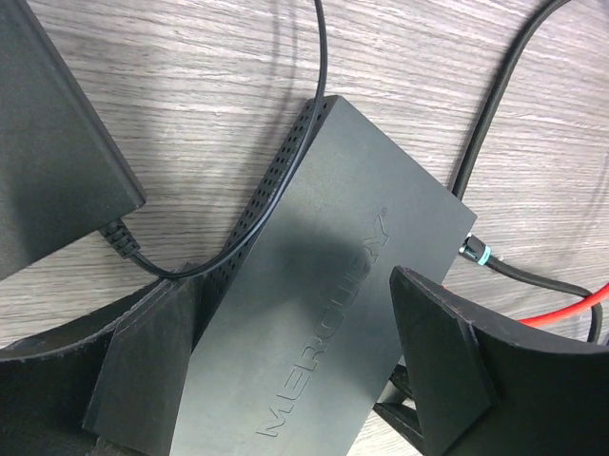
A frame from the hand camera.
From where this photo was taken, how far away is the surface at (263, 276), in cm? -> About 14 cm from the camera.
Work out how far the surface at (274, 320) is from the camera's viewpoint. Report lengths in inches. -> Looks like 6 in.
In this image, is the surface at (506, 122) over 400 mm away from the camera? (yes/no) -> no
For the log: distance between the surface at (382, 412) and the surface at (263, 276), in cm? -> 11 cm
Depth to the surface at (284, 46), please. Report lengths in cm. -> Maybe 15 cm.
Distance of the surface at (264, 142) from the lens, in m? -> Approximately 0.15 m.
